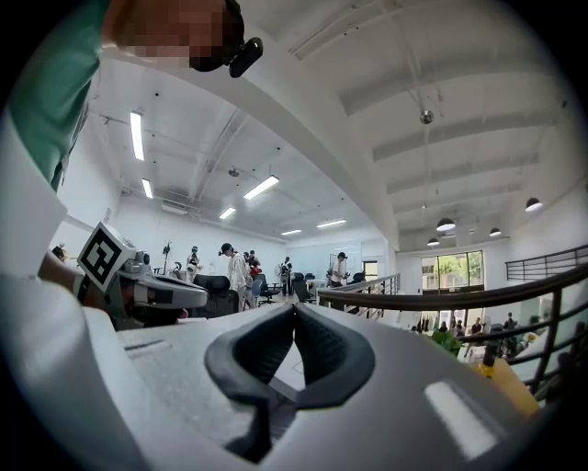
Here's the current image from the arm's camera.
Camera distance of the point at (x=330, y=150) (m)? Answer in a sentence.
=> Relative to the camera, the point at (x=330, y=150) sits at a depth of 1.150 m.
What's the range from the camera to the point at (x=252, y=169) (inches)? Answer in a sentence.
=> The point at (x=252, y=169) sits 128.3 in from the camera.
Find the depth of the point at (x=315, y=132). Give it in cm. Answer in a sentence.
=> Looking through the camera, the point at (x=315, y=132) is about 99.3 cm away.
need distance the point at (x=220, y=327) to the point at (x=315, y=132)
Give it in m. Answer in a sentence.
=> In the real scene, the point at (x=220, y=327) and the point at (x=315, y=132) are separated by 1.312 m, point to point.
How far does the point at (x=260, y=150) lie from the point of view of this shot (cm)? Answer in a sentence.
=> The point at (x=260, y=150) has a depth from the camera of 272.6 cm.
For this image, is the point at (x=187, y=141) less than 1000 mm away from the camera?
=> No.
